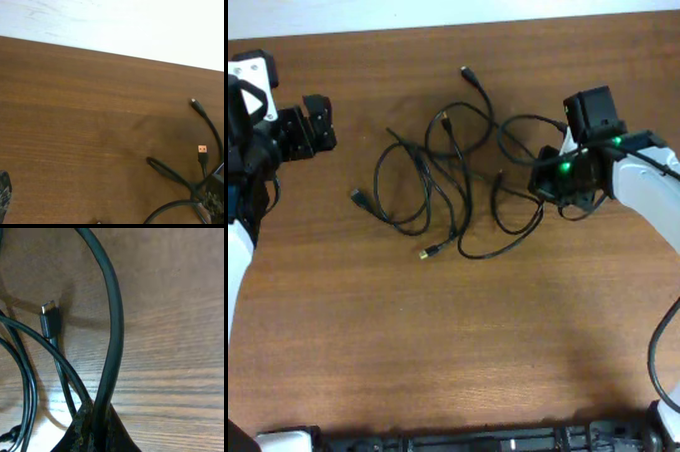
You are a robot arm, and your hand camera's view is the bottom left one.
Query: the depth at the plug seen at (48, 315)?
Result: 14.9cm
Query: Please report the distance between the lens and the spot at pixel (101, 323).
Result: 14.5cm
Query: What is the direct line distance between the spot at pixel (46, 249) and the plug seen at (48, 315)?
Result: 4.8cm
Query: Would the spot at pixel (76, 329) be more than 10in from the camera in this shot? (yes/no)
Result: no
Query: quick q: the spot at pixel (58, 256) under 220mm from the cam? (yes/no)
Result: yes
